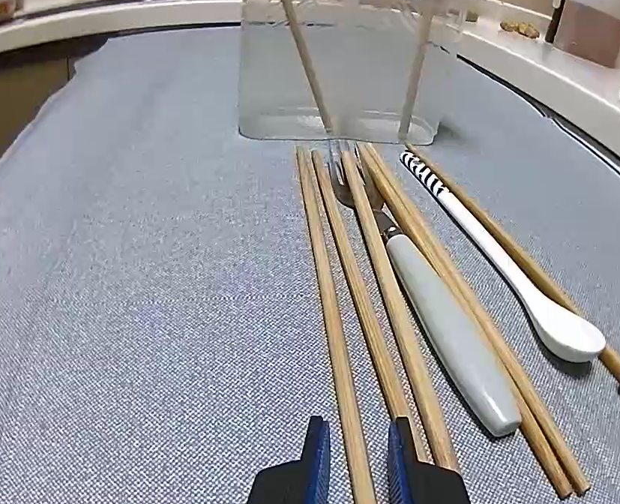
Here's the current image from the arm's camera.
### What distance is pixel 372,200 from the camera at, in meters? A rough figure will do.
About 0.24 m.

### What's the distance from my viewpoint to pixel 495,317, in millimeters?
About 174 mm.

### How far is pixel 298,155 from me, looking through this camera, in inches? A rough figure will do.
About 11 in.

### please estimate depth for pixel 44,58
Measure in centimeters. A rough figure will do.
About 63 cm.

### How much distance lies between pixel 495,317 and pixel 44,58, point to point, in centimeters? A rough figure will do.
About 78 cm.

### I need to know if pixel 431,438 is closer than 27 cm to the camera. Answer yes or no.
Yes.

